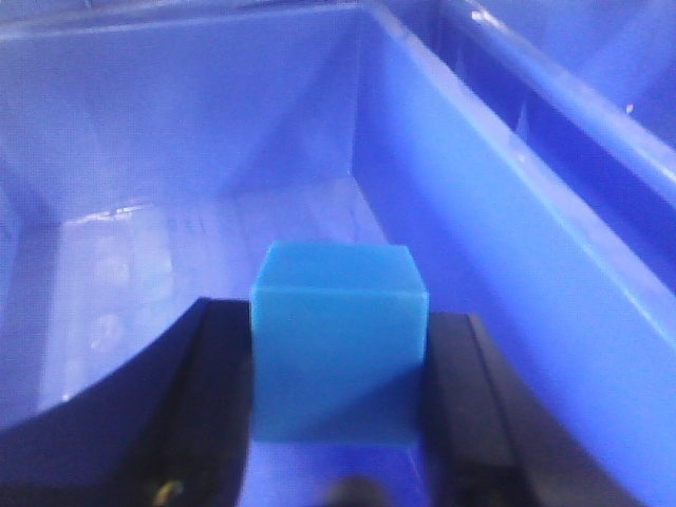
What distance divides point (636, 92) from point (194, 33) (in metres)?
0.493

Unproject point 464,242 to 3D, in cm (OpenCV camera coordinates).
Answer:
(8.4, 0.7, 31.6)

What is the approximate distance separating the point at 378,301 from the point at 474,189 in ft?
0.713

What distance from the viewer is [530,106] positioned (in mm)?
361

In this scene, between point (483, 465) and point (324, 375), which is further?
point (324, 375)

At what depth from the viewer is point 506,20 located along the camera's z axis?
0.500 meters

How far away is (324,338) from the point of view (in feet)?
0.317

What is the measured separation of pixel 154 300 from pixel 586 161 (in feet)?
1.057

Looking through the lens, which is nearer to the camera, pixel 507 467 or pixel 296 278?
pixel 507 467

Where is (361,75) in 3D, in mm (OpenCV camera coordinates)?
(31, -132, 445)

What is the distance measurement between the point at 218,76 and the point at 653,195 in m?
0.319

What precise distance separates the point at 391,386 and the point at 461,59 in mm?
386

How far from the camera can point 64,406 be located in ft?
0.239

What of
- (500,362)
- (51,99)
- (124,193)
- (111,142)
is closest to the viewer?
(500,362)

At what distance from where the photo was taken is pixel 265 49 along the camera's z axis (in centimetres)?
42.4

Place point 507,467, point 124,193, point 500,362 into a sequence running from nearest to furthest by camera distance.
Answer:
point 507,467
point 500,362
point 124,193

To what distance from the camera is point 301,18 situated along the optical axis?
422 mm

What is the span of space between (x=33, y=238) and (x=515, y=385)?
468 mm

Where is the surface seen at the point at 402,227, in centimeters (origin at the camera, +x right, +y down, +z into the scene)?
(6.1, -0.2, 40.7)

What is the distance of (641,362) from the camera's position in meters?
0.200

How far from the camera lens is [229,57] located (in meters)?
0.419

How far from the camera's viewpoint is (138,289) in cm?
41.7
